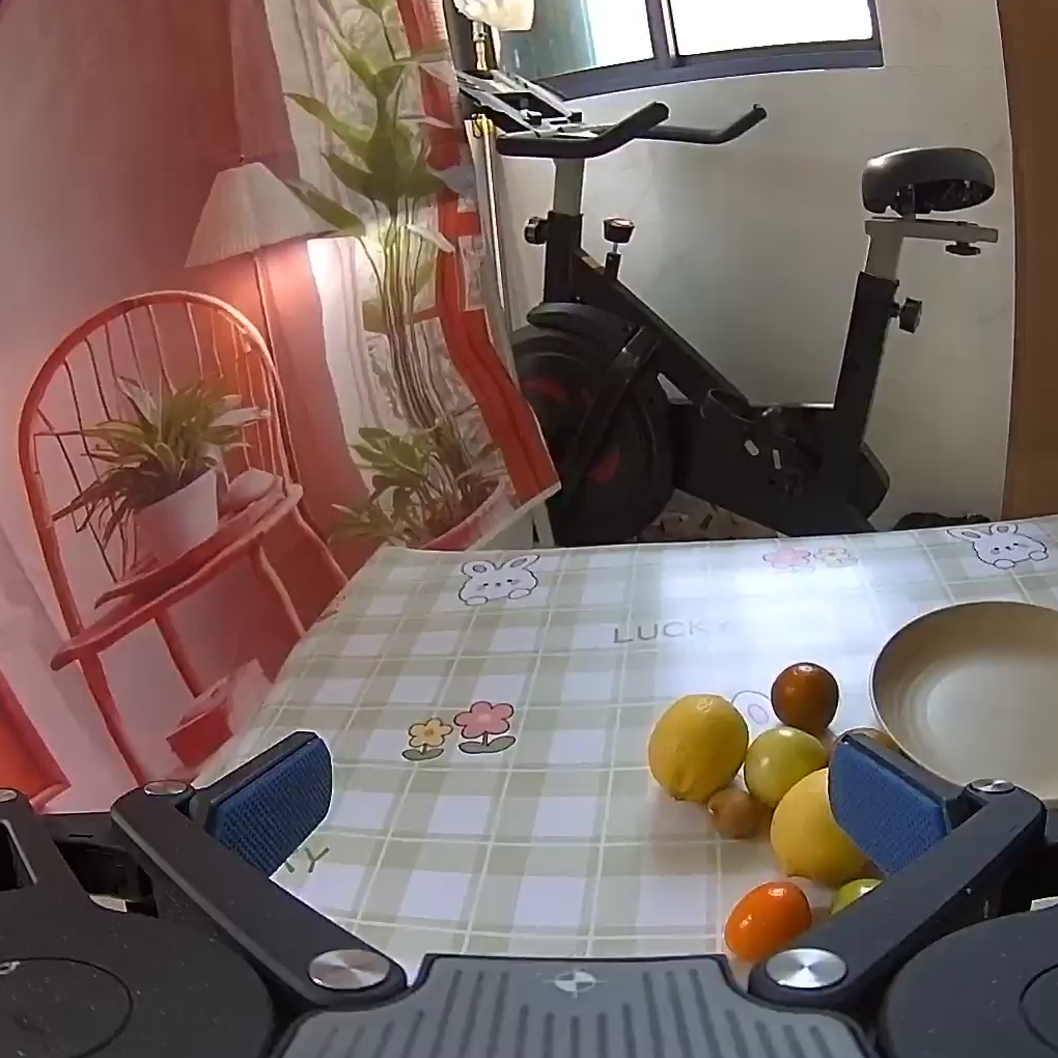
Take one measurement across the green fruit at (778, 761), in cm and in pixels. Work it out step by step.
Actual size ~ 4.6 cm
Opposite edges: (746, 788), (811, 734)
Apparent size = sqrt((811 - 746)**2 + (788 - 734)**2) = 85 px
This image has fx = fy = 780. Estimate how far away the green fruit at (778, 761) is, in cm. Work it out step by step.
Depth = focal length * actual size / apparent size = 780 * 4.6 / 85 = 42.2 cm
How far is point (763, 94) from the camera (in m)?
1.231
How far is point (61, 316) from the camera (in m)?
0.705
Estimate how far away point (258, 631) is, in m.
1.039
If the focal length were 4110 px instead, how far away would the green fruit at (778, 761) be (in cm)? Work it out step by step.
Depth = focal length * actual size / apparent size = 4110 * 4.6 / 85 = 222.4 cm
